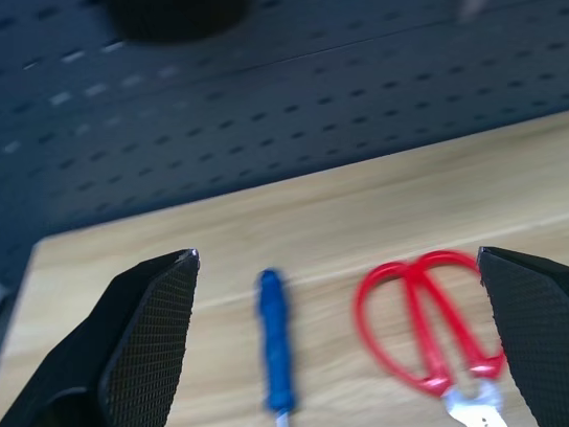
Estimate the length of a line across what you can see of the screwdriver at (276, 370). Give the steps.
Physical size ≈ 1.6 cm
Endpoints: (265, 372), (292, 369)
Size in pixels = √((292 - 265)² + (372 - 369)²) = 27 px
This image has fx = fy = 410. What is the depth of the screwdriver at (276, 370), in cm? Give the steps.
Distance = focal length · physical size / size in pixels = 410 · 1.6 / 27 = 24.3 cm
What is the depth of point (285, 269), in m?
0.290
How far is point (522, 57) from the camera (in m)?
0.282
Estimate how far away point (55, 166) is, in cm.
30.6
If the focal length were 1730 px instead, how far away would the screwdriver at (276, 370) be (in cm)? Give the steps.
Distance = focal length · physical size / size in pixels = 1730 · 1.6 / 27 = 102.5 cm
